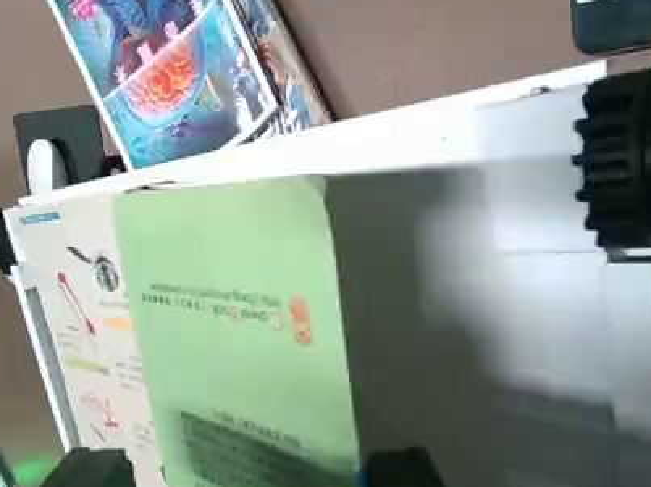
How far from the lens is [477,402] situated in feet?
0.611

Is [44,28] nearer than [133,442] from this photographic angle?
No

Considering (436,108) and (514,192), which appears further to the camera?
(436,108)

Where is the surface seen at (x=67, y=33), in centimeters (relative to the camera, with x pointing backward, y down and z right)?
(-45.8, -15.6, -19.2)

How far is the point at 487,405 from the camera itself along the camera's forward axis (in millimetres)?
184

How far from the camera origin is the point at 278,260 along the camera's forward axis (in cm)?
14.0

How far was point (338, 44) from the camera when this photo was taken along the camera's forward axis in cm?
34.8

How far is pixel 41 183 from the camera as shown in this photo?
628mm

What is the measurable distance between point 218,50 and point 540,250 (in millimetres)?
298

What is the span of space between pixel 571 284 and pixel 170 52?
342 mm

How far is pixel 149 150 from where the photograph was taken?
443mm

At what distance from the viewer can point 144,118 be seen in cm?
44.1

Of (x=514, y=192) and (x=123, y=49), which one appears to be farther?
(x=123, y=49)

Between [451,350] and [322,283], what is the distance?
2.86 inches

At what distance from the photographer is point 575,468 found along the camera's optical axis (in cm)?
16.7

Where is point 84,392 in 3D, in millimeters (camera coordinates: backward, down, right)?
(-392, 97, -156)

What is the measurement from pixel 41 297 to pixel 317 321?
324 mm
